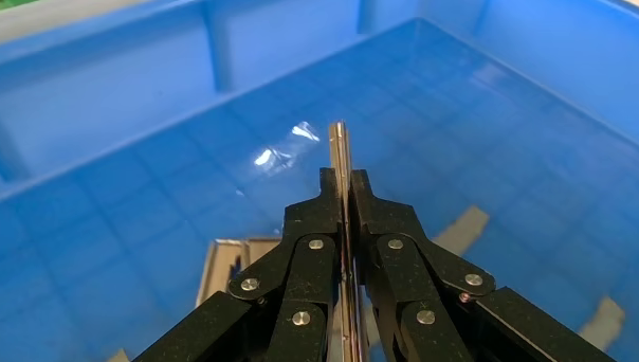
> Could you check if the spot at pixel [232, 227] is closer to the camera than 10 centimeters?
no
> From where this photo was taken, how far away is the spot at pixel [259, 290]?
I'd say 10.1 centimeters.
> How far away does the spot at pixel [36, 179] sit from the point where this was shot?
Around 23.4 centimeters.
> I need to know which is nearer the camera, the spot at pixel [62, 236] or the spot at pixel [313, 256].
The spot at pixel [313, 256], by the look of it.
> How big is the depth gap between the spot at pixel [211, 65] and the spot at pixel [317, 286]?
The gap is 16.6 centimeters.
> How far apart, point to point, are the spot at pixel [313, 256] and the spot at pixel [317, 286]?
Close to 1.2 centimeters.
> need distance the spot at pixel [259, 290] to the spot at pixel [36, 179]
18.9 centimeters
